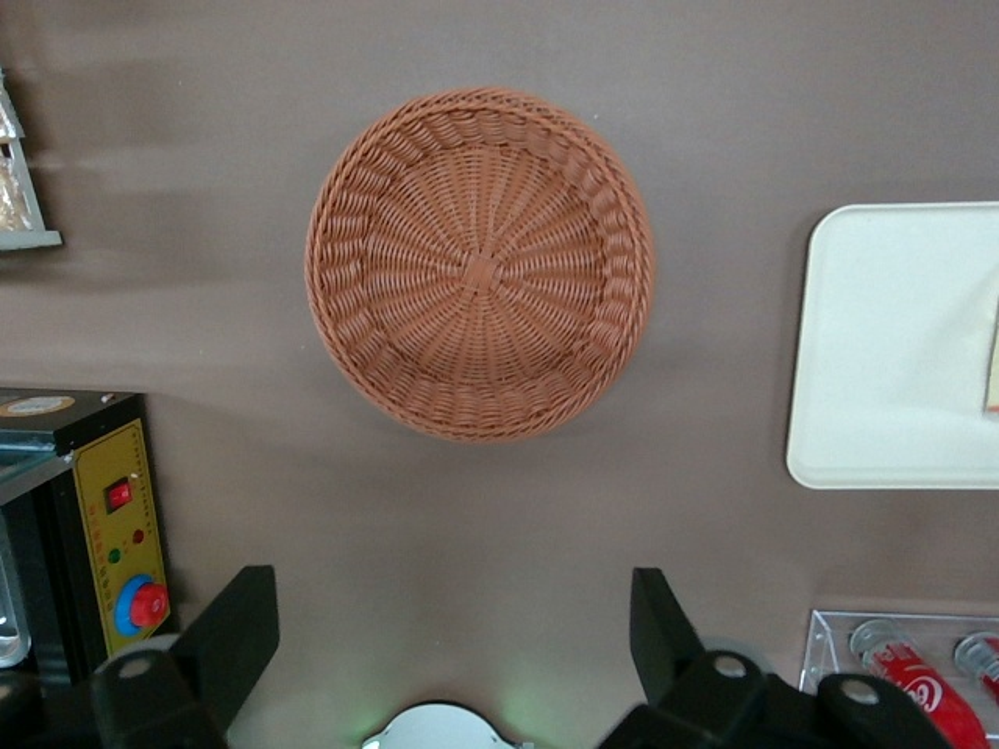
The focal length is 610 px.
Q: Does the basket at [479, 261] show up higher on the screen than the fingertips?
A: Yes.
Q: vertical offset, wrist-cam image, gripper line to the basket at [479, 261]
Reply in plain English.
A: The vertical component of the basket at [479, 261]'s offset from the gripper axis, in the wrist image, is 9.6 cm up.
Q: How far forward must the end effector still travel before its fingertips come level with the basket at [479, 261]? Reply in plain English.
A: The remaining forward travel before the fingers are even with the basket at [479, 261] is 40.1 cm.
